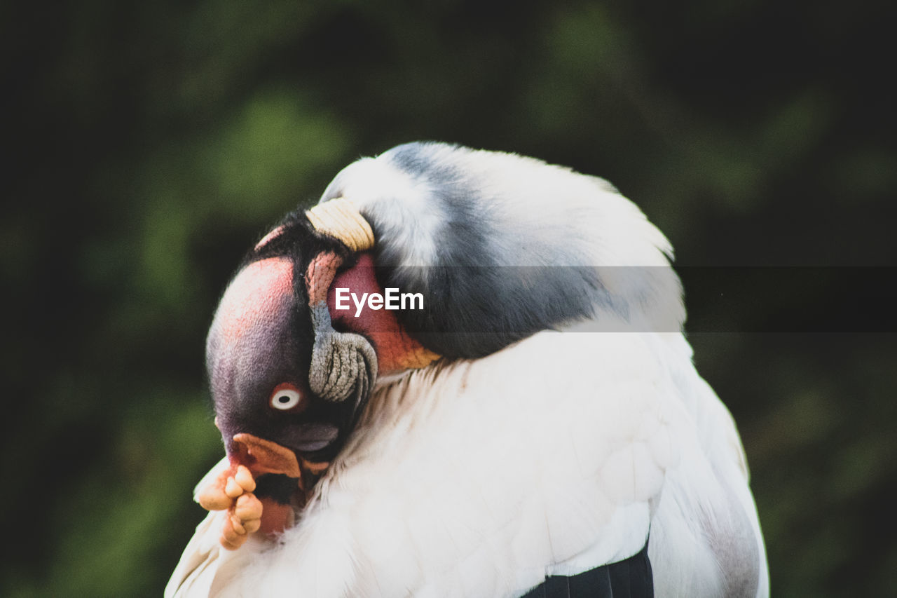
the king vulture range from camera: 64 centimetres
range to the spot at (567, 387): 64 centimetres
the spot at (659, 418) / the king vulture at pixel (465, 399) distance: 9 centimetres
the spot at (567, 387) to the spot at (530, 338) dist: 3 centimetres
estimated depth of the spot at (367, 209): 65 centimetres
camera-to-spot at (530, 338) distance: 65 centimetres
measured depth of the spot at (659, 418): 64 centimetres
